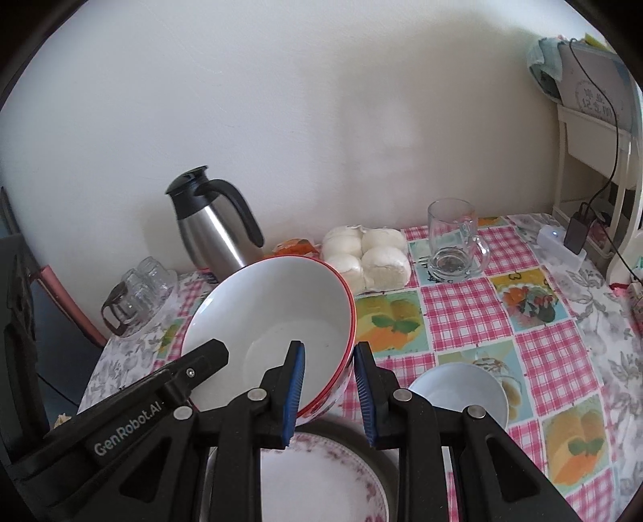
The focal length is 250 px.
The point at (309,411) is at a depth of 11 cm.
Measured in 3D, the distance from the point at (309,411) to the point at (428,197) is 53 cm.
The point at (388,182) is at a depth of 49 cm.
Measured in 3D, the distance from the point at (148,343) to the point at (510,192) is 96 cm.
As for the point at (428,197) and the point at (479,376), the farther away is the point at (428,197).
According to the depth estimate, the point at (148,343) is 49 cm from the camera.
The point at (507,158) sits 40 cm from the camera.
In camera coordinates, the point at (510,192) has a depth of 45 cm.
